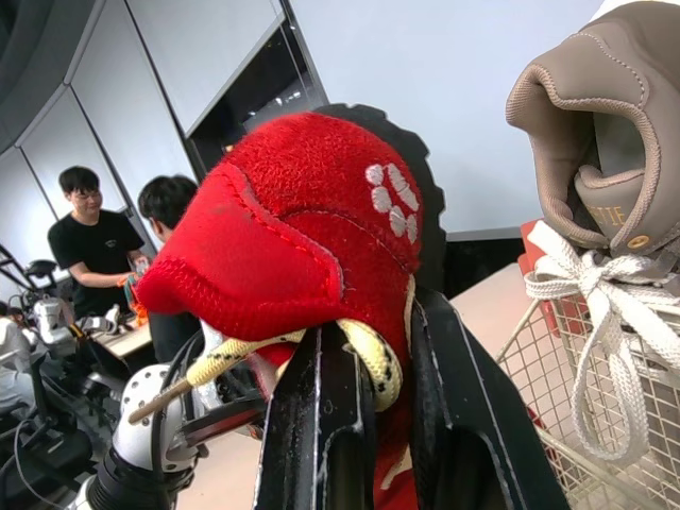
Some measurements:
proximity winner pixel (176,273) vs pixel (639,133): pixel (176,273)
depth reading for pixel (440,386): 0.062 meters
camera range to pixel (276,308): 0.071 meters
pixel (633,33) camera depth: 0.172 meters
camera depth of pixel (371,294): 0.076 meters
